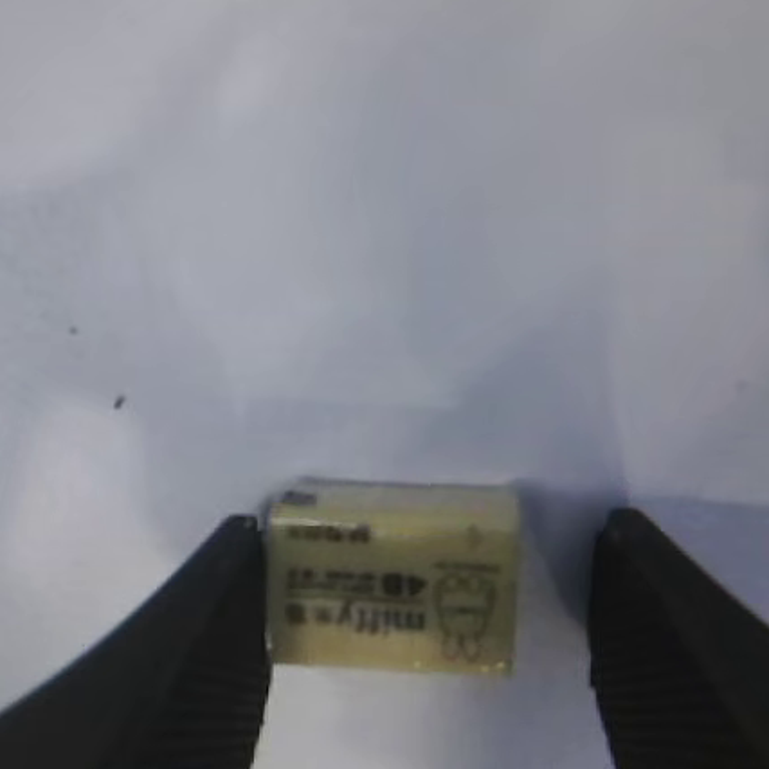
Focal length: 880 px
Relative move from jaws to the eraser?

In the tool frame, the eraser is offset from the fingertips by 0.5 centimetres to the left, 0.2 centimetres down and 1.0 centimetres back.

